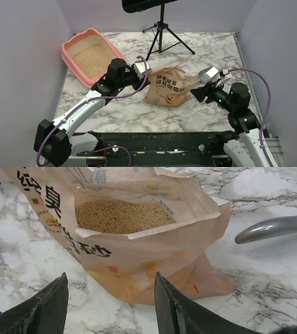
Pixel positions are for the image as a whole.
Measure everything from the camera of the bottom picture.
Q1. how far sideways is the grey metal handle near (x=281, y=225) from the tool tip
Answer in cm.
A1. 17.1 cm to the right

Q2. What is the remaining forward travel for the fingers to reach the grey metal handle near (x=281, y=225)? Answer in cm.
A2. roughly 10.8 cm

